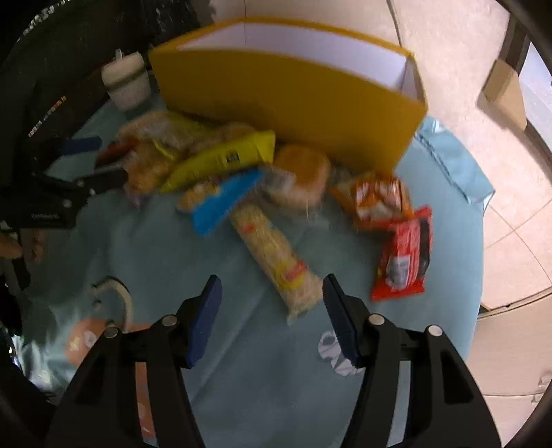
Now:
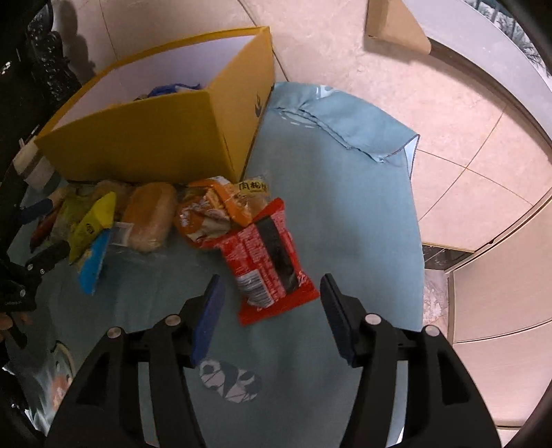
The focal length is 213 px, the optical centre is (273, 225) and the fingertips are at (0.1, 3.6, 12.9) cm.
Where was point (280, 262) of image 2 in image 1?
[423, 255]
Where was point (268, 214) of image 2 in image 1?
[424, 216]
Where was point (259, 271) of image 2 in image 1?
[410, 257]
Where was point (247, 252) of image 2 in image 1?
[409, 239]
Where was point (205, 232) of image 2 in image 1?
[372, 212]
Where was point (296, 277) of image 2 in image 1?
[423, 272]
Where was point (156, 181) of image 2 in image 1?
[310, 147]
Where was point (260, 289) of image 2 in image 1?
[404, 272]
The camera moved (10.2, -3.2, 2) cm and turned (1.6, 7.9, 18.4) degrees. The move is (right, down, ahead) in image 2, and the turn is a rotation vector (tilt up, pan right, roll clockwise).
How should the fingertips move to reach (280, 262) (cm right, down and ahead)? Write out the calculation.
Match in image 1: (423, 255)
Lens distortion: too large to triangulate
Depth by eye: about 14.0 cm
Right of the camera = (x - centre x) * depth / focal length = (280 - 273) * 14.0 / 213 = 0.5 cm
Down from the camera = (y - centre y) * depth / focal length = (262 - 225) * 14.0 / 213 = 2.4 cm
From the fingertips = (right, down, depth) - fingertips = (0.5, 2.4, 14.0) - (0.1, 3.6, 12.9) = (0.4, -1.2, 1.1) cm
Between the fingers? maybe
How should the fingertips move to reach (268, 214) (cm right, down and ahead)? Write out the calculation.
Match in image 1: (424, 216)
Lens distortion: too large to triangulate
Depth by eye: about 13.9 cm
Right of the camera = (x - centre x) * depth / focal length = (268 - 273) * 13.9 / 213 = -0.3 cm
Down from the camera = (y - centre y) * depth / focal length = (214 - 225) * 13.9 / 213 = -0.7 cm
From the fingertips = (right, down, depth) - fingertips = (-0.3, -0.7, 13.9) - (0.1, 3.6, 12.9) = (-0.4, -4.3, 1.0) cm
Between the fingers? no
